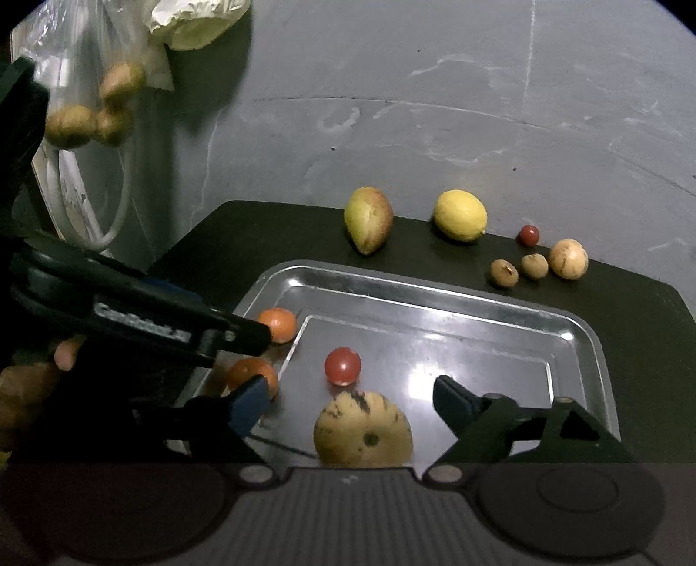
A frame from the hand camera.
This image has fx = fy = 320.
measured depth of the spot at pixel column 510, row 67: 9.1 inches.
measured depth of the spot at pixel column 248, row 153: 14.5 inches.
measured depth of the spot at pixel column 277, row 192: 15.7 inches.
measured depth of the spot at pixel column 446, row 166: 12.8 inches.
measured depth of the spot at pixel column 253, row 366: 7.5 inches.
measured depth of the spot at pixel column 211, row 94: 12.7 inches.
